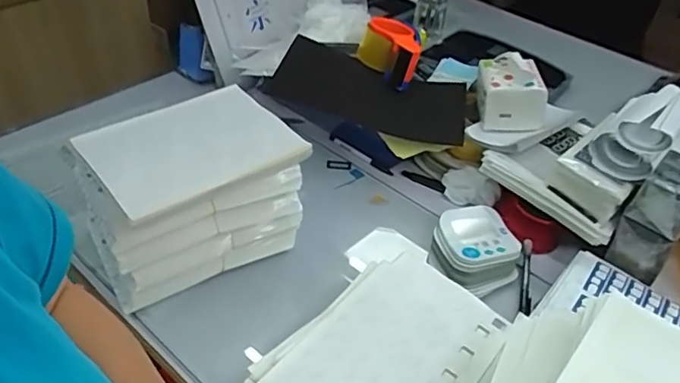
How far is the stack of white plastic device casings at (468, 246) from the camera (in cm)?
74.3
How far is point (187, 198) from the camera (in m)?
0.608
